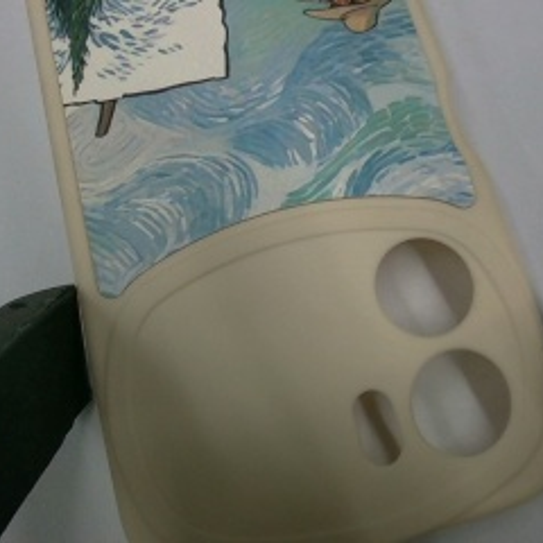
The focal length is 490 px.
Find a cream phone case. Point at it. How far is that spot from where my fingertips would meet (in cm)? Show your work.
Where the fingertips would meet: at (311, 299), depth: about 11.2 cm
Cream phone case: at (331, 412), depth: about 8.4 cm
Ahead = object depth - fingertip depth = 8.4 - 11.2 = -2.8 cm
Right of the fingertips: about 0.1 cm
Down from the fingertips: about 1.8 cm
Distance = sqrt(ahead^2 + right^2 + down^2) = sqrt((-2.8)^2 + 0.1^2 + 1.8^2) = 3.3 cm
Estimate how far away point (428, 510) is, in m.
0.08
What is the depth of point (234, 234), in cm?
9.0
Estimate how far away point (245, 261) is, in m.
0.09
